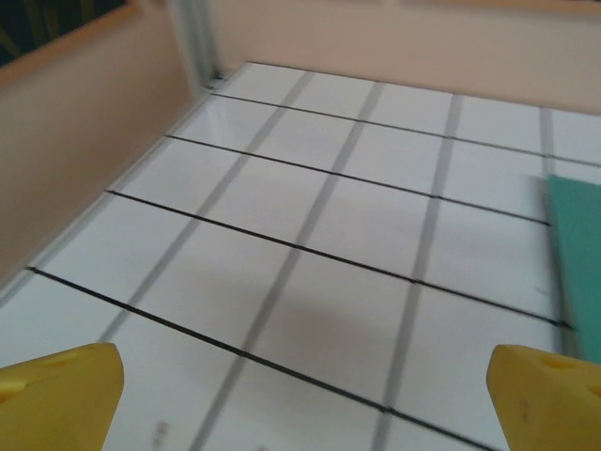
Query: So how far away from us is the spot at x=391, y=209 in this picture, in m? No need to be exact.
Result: 0.34 m
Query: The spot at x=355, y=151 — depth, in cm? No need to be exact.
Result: 40 cm
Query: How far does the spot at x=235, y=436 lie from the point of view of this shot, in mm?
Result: 222 mm
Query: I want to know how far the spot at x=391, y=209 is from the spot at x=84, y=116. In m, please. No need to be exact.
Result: 0.34 m
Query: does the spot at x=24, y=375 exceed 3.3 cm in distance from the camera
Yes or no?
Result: Yes
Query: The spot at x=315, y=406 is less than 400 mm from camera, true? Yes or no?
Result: Yes
